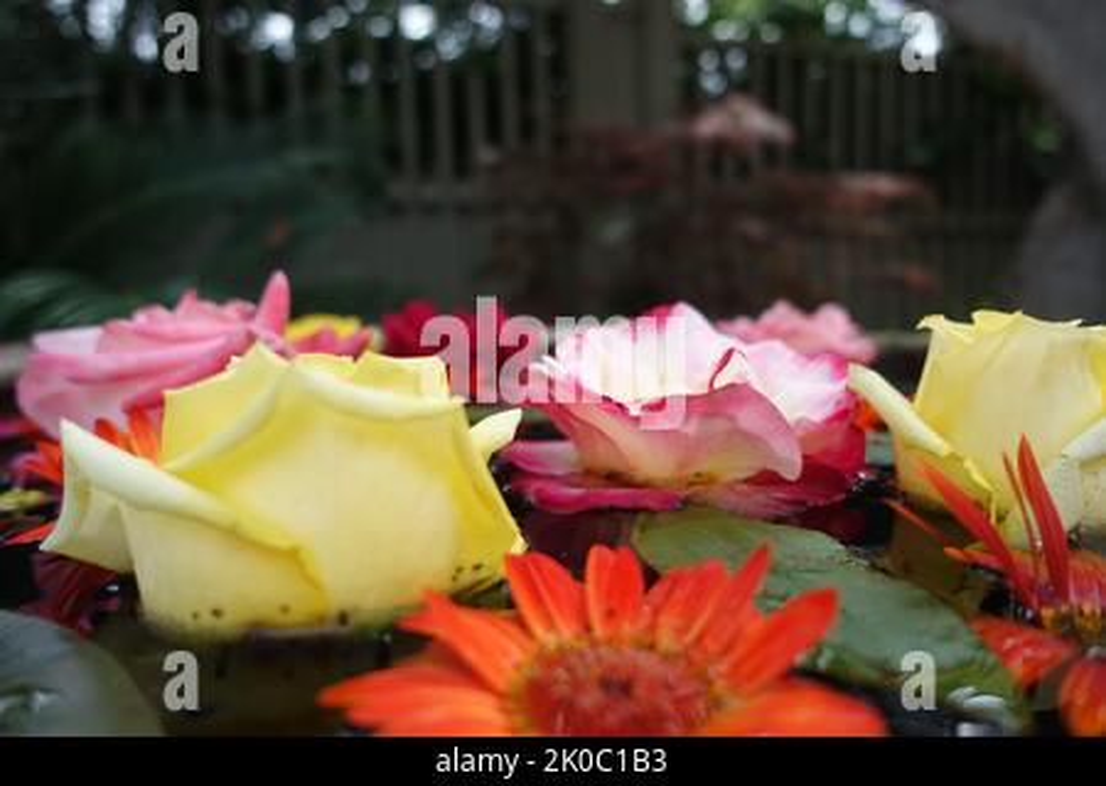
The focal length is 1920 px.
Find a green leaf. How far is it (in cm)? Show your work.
Pixel: (861, 607)
Edges: (650, 514), (1023, 701)
Size in pixels = sqrt((1023 - 650)**2 + (701 - 514)**2) = 417 px
Physical size ~ 8.5 cm
Distance from the camera = focal length * physical size / size in pixels = 1920 * 8.5 / 417 = 39.1 cm
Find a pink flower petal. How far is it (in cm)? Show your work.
Pixel: (686, 443)
Edges: (554, 423), (797, 440)
Size in pixels = sqrt((797 - 554)**2 + (440 - 423)**2) = 244 px
Physical size ~ 5.5 cm
Distance from the camera = focal length * physical size / size in pixels = 1920 * 5.5 / 244 = 43.3 cm
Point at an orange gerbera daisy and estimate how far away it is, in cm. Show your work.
Pixel: (610, 659)
Edges: (320, 698), (871, 708)
Size in pixels = sqrt((871 - 320)**2 + (708 - 698)**2) = 551 px
Physical size ~ 10.2 cm
Distance from the camera = focal length * physical size / size in pixels = 1920 * 10.2 / 551 = 35.5 cm
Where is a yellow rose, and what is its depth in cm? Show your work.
Pixel: (296, 497)
Edges: (60, 521), (487, 477)
Size in pixels = sqrt((487 - 60)**2 + (521 - 477)**2) = 429 px
Physical size ~ 8.4 cm
Distance from the camera = focal length * physical size / size in pixels = 1920 * 8.4 / 429 = 37.6 cm
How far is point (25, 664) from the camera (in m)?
0.382
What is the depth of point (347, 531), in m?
0.374
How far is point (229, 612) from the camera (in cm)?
38.0
